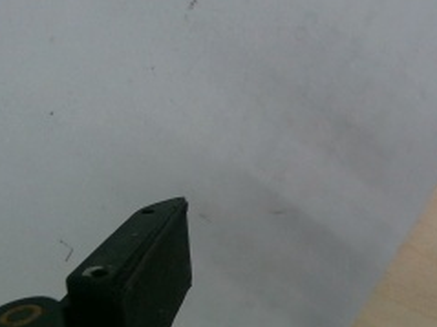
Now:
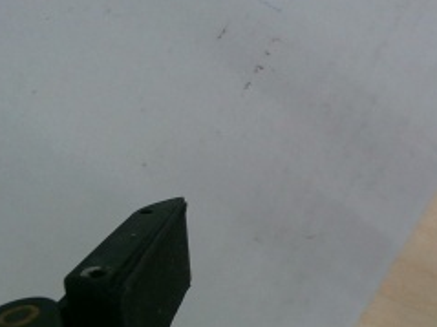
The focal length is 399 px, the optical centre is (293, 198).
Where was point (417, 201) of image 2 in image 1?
[432, 162]
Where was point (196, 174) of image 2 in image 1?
[121, 126]
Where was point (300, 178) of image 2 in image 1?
[265, 130]
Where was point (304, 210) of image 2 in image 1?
[270, 176]
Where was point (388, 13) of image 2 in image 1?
out of view
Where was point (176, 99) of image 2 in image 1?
[96, 26]
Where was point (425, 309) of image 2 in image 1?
out of view
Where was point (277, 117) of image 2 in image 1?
[232, 48]
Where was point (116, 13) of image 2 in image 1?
out of view
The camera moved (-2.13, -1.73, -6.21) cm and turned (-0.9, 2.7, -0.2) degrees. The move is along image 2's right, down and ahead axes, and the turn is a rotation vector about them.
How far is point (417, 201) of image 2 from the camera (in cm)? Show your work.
Same point in image 1: (432, 162)
Lens distortion: small
With the camera's turn undone = (432, 162) rotated by (0.9, -2.7, 0.2) degrees = (412, 157)
Shift in y = 157 - 201 = -44 px
Pixels from centre = 157 - 198 = -41 px
Depth = (focal length × move down - pixels from centre × move ahead) / shift = (399 × (-1.73) - (-41) × (-6.21)) / (-44) = (-690.27 - 254.61) / (-44) = -944.88 / (-44) = 21.5 cm
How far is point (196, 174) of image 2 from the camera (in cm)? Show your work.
Same point in image 1: (121, 126)
Lens distortion: small
With the camera's turn undone = (121, 126) rotated by (0.9, -2.7, 0.2) degrees = (98, 117)
Shift in x = 98 - 196 = -98 px
Pixels from centre = 98 - 293 = -195 px
Depth = (focal length × move right - pixels from centre × move ahead) / shift = (399 × (-2.13) - (-195) × (-6.21)) / (-98) = (-849.87 - 1210.95) / (-98) = -2060.82 / (-98) = 21.0 cm
